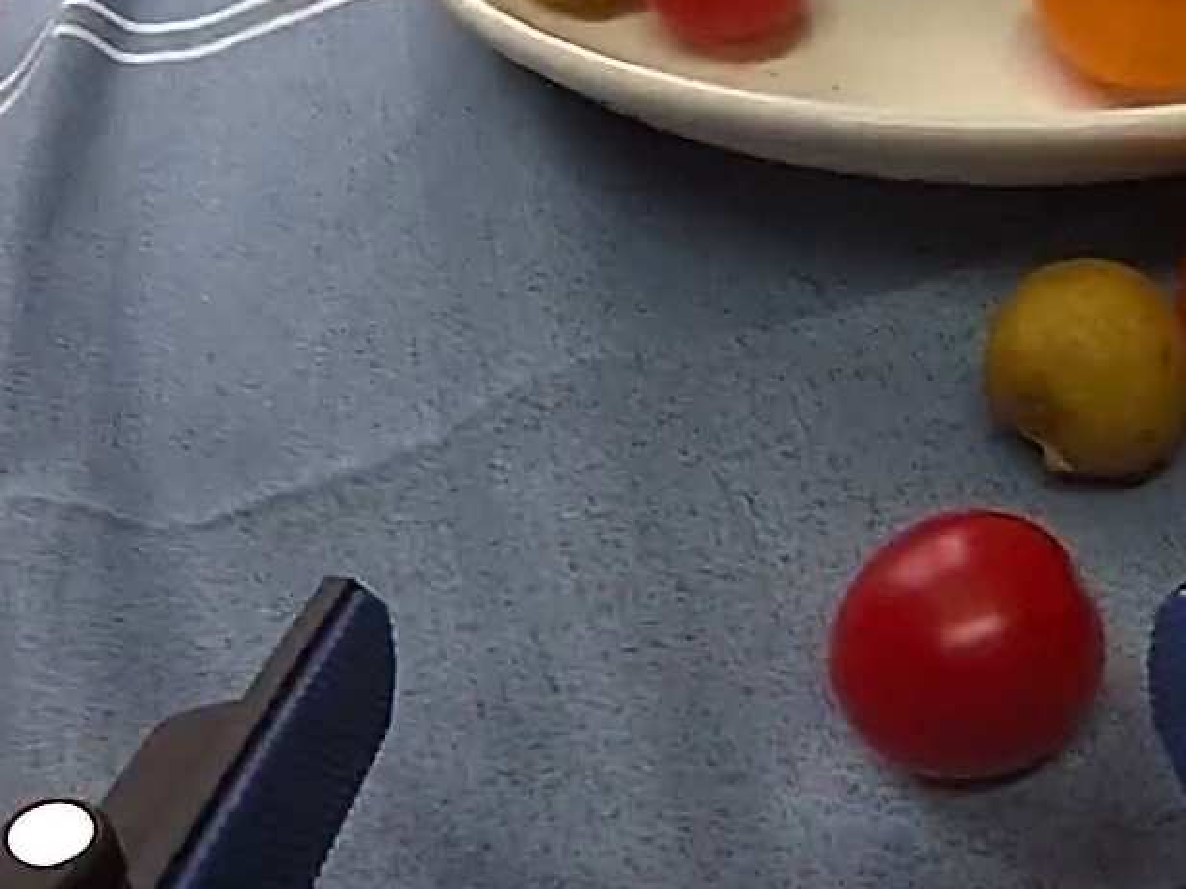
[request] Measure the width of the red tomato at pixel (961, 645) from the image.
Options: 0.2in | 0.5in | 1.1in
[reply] 1.1in
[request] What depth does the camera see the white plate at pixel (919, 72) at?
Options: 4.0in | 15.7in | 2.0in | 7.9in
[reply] 7.9in
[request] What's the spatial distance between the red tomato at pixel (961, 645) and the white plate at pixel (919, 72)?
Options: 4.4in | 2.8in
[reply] 4.4in
